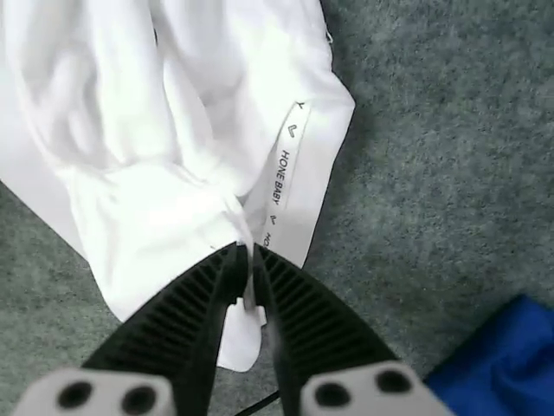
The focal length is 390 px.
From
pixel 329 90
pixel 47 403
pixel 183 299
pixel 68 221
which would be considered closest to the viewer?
pixel 47 403

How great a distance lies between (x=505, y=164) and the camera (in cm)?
18.5

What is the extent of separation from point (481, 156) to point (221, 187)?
122 mm

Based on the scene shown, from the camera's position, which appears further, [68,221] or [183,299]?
[68,221]

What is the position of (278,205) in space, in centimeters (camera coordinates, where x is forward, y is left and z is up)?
(17.9, -0.3, -0.1)

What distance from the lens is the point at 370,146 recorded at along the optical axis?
0.184 metres

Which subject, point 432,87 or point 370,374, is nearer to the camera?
point 370,374

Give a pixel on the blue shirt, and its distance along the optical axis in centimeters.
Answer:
(502,368), 22.0 centimeters

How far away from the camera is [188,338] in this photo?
90 mm

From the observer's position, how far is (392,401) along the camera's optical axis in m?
0.070

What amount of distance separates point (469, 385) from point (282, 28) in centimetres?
21.8

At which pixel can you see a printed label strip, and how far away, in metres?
(281, 169), 0.174 metres

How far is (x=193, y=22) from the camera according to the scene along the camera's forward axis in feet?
0.518

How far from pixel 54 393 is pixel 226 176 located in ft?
0.356

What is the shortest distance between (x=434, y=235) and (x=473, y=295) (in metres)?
0.048

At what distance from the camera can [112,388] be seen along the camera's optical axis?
0.236ft

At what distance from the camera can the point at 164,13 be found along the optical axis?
0.509 ft

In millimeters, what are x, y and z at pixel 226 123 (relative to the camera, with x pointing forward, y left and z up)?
(173, 20, 35)

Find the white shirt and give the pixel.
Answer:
[148, 113]

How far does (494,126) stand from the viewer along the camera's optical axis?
0.580ft
